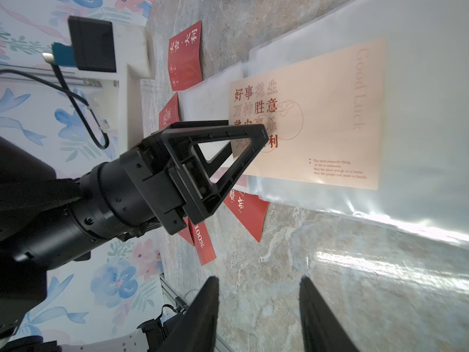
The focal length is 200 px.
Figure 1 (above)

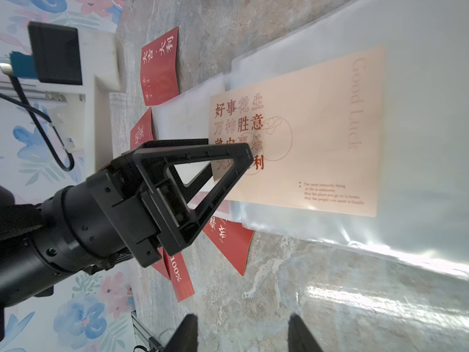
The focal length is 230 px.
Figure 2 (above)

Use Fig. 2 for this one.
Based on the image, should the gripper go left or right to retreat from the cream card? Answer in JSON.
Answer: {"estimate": "left"}
